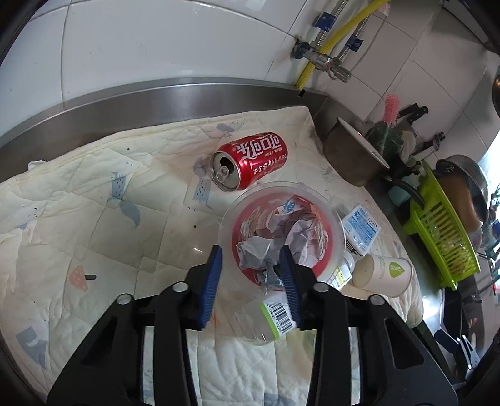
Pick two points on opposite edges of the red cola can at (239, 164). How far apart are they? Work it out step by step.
Physical span ≈ 12.0 cm
Endpoints: (210, 175), (287, 148)
Span in pixels = √((287 − 210)² + (175 − 148)²) = 82 px
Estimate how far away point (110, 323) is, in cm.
4.7
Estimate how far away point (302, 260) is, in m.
0.136
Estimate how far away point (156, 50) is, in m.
0.143
